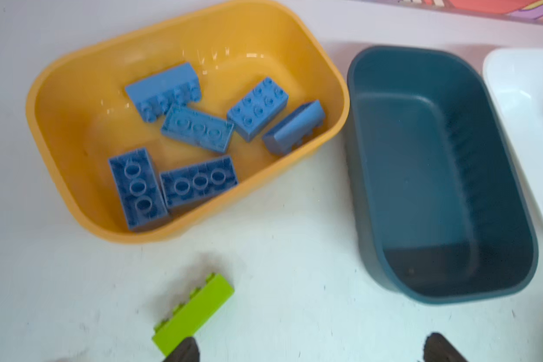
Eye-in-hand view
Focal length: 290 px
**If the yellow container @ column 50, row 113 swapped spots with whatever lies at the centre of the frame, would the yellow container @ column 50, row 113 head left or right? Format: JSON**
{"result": "right"}

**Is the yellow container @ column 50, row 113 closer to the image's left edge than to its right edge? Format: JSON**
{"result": "yes"}

